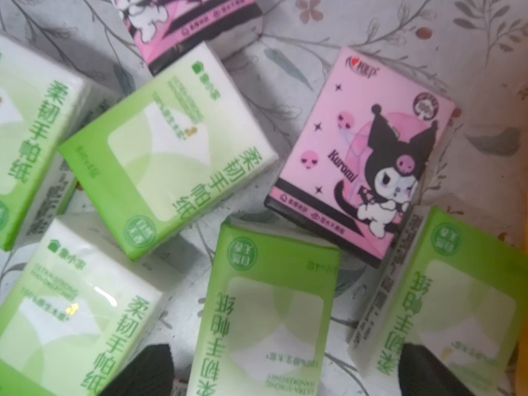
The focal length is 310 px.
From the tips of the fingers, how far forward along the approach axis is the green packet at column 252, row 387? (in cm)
1.5 cm
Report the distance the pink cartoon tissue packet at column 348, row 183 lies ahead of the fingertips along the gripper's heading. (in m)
0.051 m
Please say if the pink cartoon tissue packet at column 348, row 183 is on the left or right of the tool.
right
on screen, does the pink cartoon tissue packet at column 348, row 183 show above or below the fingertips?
above
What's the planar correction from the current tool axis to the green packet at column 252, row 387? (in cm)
left 1.3 cm, down 3.3 cm
